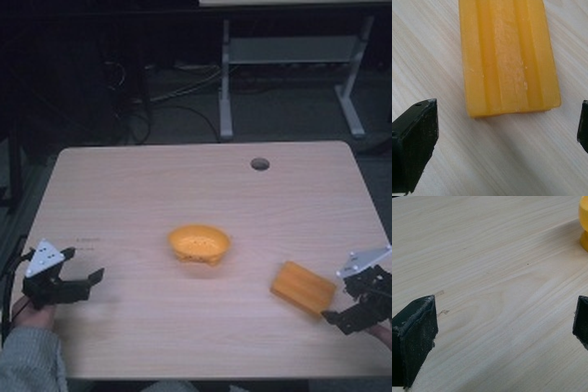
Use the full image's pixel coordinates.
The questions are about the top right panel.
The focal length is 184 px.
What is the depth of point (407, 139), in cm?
6.6
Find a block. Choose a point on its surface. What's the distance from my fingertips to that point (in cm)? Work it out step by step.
Where the fingertips would meet: pixel (504, 105), depth ≈ 11.2 cm
Block: pixel (507, 53), depth ≈ 14.0 cm
Ahead = object depth − fingertip depth = 14.0 − 11.2 = 2.8 cm
Right of the fingertips ≈ 0.5 cm
Down from the fingertips ≈ -3.8 cm
Total distance = √(ahead² + right² + down²) = √(2.8² + 0.5² + (-3.8)²) = 4.7 cm
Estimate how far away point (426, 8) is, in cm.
17.8
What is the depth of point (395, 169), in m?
0.065
